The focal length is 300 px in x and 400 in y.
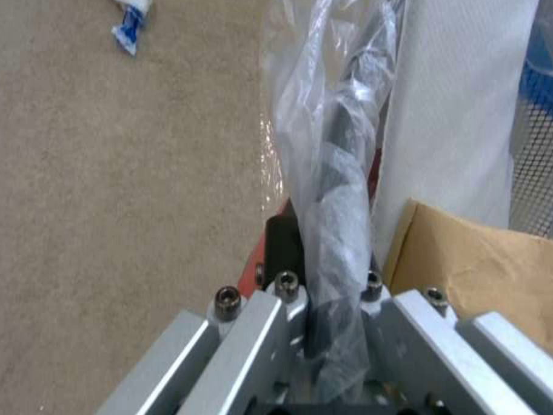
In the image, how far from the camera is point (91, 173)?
46.4 centimetres

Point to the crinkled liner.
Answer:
(330,193)

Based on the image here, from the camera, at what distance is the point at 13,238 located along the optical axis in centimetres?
40.6

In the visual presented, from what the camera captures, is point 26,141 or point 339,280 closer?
point 339,280

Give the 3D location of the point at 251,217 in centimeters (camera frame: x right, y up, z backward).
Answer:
(-4.3, -1.3, -51.0)

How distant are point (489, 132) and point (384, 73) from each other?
0.194 feet

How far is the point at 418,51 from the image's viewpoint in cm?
9.3

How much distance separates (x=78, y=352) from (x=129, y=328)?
0.06 metres

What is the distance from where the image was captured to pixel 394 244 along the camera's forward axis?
0.377 feet

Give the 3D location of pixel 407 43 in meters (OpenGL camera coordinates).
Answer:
(0.041, 0.038, -0.092)

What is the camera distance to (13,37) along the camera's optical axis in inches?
20.07

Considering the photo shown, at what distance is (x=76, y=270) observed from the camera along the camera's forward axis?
412 millimetres

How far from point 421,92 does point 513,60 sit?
5.0 cm

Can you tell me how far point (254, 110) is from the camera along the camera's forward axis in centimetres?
59.4

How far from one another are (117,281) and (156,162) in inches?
6.17

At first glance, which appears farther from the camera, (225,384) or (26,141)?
(26,141)

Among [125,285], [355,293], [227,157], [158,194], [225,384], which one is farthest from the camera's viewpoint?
[227,157]

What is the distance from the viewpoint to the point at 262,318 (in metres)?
0.08
